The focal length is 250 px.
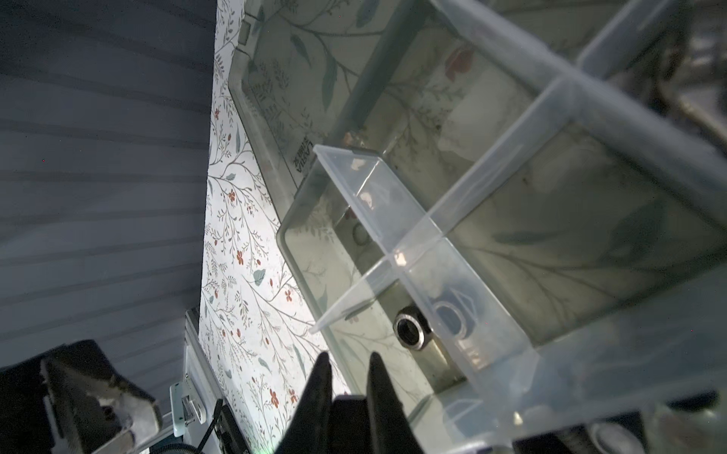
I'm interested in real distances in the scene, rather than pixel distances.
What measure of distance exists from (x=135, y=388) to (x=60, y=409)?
0.057 meters

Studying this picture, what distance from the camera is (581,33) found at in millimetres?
99

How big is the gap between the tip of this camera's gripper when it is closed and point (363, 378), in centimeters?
6.4

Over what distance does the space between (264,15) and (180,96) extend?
0.232 meters

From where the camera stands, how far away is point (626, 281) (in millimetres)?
98

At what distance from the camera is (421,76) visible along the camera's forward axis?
145mm

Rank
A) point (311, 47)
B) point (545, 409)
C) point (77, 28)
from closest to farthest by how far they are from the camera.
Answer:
point (545, 409) → point (311, 47) → point (77, 28)

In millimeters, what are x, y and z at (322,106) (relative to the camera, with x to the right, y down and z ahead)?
(-23, -85, 203)

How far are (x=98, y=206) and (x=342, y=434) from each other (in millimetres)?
489

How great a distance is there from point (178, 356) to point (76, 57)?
1.803 ft

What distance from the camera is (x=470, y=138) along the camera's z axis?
0.130 metres

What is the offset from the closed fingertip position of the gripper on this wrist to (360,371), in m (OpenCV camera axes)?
(0.007, 0.033, 0.056)

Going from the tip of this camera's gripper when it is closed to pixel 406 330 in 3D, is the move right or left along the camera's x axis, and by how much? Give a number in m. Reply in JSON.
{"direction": "right", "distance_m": 0.035}

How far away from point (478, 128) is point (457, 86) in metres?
0.024

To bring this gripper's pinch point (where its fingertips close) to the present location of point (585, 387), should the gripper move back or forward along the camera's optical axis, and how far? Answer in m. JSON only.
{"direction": "back", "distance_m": 0.023}

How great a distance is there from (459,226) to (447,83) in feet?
0.235

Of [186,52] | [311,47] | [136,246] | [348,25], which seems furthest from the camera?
[136,246]

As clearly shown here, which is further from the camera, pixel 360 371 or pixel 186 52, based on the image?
pixel 186 52

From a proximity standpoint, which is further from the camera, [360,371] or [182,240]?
[182,240]

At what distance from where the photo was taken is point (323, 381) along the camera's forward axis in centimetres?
7.4

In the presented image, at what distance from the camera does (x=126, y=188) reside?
389 millimetres

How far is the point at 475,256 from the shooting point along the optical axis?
0.134 meters

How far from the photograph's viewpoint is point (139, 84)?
353 mm

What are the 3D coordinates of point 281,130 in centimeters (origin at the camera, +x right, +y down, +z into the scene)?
(-6.5, -8.1, 24.2)

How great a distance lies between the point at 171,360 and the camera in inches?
22.44

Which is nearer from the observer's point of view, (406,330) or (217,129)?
(406,330)

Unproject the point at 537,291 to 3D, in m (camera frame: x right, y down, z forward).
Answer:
(0.086, 0.030, 0.117)
